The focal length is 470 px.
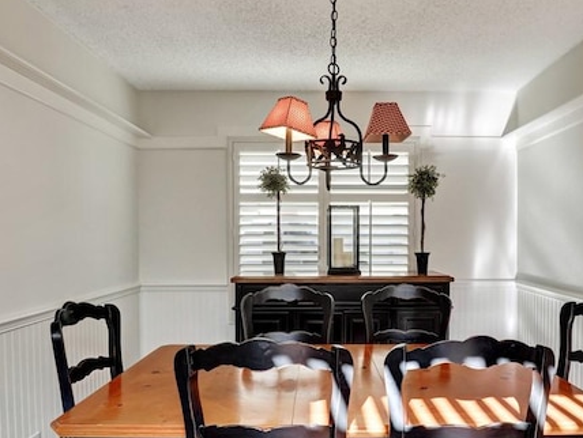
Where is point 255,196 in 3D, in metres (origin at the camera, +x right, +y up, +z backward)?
(-0.31, 0.19, -4.18)

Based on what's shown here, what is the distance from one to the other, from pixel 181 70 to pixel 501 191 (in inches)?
113

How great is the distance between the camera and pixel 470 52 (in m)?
3.21

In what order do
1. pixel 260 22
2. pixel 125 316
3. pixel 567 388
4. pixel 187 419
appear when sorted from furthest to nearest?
pixel 125 316 > pixel 260 22 > pixel 567 388 > pixel 187 419

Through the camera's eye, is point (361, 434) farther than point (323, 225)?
No

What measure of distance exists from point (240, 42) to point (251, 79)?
738mm

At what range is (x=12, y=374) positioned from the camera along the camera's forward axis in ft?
8.02

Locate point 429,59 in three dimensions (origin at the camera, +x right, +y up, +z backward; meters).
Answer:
(0.99, 1.13, -3.34)

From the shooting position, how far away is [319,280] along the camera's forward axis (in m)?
3.32

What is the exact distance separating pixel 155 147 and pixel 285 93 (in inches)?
48.7

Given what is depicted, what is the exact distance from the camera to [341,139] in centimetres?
197

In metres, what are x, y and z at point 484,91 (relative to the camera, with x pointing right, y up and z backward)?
(1.68, 1.11, -4.05)

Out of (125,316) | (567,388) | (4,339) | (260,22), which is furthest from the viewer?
(125,316)

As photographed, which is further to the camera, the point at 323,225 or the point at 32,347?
the point at 323,225

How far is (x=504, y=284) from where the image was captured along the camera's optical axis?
402 cm

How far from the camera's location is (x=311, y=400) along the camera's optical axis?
5.29 feet

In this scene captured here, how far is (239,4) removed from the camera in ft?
8.73

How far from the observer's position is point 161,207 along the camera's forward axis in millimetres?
4283

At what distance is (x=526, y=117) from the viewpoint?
381 cm

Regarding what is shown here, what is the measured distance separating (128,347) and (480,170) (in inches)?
133

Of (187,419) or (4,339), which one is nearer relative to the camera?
(187,419)

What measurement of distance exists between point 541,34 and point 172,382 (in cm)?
291

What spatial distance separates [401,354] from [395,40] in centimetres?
238
